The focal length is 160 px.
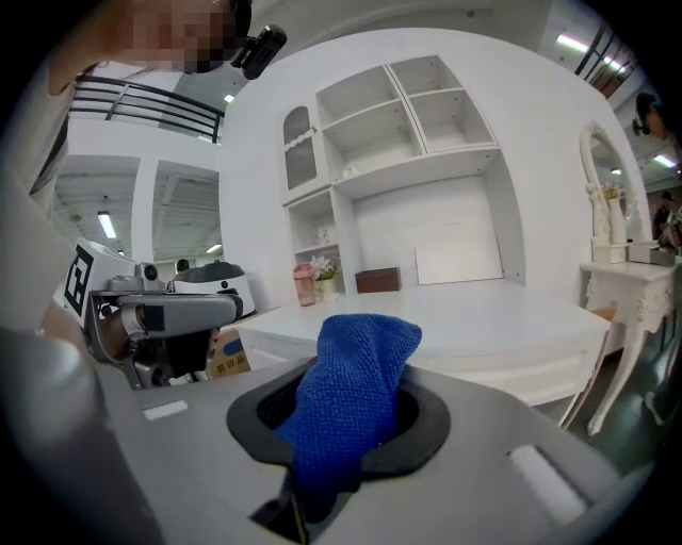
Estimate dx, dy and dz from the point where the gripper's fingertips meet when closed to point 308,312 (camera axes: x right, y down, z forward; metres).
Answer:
(-0.113, 0.080, 0.483)

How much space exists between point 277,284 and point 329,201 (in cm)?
77.9

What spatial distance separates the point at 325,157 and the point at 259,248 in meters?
0.959

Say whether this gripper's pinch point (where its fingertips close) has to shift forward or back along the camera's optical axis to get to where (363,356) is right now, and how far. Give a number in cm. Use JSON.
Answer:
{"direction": "back", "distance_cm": 3.4}

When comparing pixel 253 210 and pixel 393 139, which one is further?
pixel 253 210

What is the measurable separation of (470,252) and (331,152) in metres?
0.828

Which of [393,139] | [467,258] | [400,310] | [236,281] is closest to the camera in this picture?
[400,310]

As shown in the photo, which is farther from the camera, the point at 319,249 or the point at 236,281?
the point at 236,281

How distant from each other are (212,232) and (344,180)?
4.545 m

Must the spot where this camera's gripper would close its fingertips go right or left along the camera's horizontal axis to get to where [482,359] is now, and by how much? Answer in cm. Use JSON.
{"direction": "right", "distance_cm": 24.3}

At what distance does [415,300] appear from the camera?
0.523 m

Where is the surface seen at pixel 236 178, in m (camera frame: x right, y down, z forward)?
(-1.100, -1.043, 1.366)

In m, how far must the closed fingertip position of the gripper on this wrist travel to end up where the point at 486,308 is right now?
0.445

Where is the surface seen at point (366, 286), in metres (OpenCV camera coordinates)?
(0.121, 0.047, 0.758)

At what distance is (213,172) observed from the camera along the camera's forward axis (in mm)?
1531

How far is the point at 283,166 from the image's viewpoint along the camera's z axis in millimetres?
740

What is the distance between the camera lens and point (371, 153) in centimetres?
77.1

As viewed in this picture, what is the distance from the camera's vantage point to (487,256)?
0.595 metres

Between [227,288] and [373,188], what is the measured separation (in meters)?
1.131

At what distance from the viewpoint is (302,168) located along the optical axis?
69.5 centimetres

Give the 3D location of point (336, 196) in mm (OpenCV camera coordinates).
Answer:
(-20, -366, 683)

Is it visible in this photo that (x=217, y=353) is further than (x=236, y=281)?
No

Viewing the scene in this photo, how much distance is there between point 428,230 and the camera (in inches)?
28.28

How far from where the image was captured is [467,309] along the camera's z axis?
0.358 m

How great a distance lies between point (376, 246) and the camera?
85.1 cm

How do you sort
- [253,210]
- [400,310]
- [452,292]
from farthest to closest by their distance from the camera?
[253,210] → [452,292] → [400,310]

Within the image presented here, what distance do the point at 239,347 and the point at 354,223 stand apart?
915 mm
